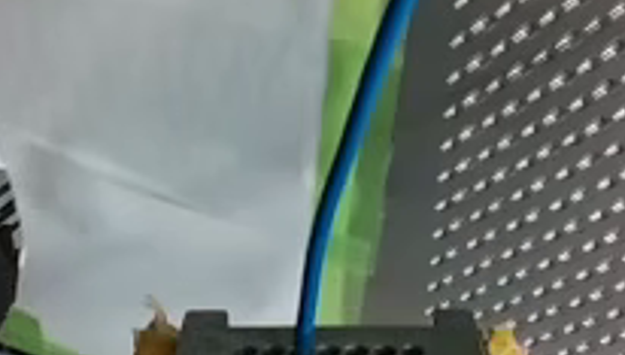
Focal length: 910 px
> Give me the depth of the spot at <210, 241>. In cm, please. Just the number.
60.6
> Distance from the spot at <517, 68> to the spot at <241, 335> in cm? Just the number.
33.1
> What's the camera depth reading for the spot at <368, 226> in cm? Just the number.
53.1
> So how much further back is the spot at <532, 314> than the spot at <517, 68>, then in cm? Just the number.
7.7
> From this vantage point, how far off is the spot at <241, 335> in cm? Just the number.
13.4
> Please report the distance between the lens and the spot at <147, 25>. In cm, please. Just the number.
53.6
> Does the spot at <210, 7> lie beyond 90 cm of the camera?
no
